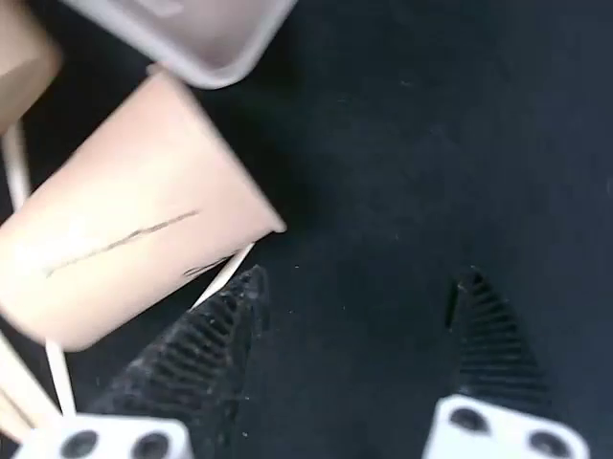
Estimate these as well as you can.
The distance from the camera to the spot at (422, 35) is 22.4 centimeters.
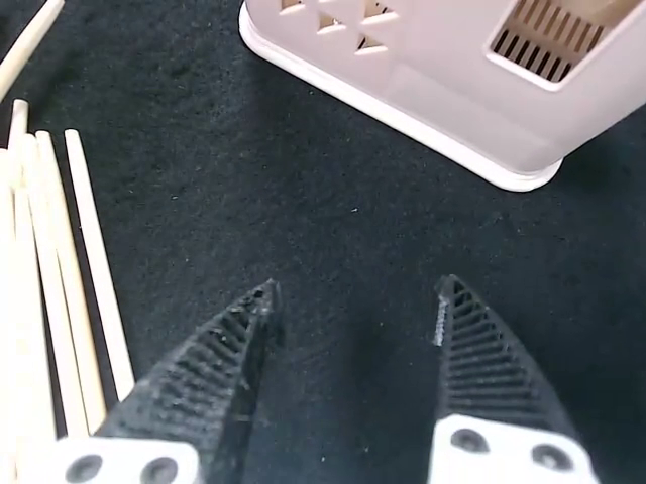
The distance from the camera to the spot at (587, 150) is 19.4 centimeters.
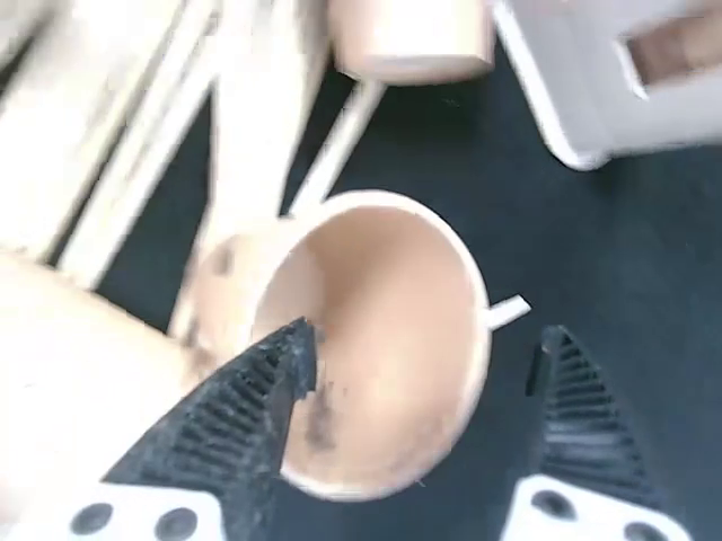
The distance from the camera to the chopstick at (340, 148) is 22.0 centimeters.
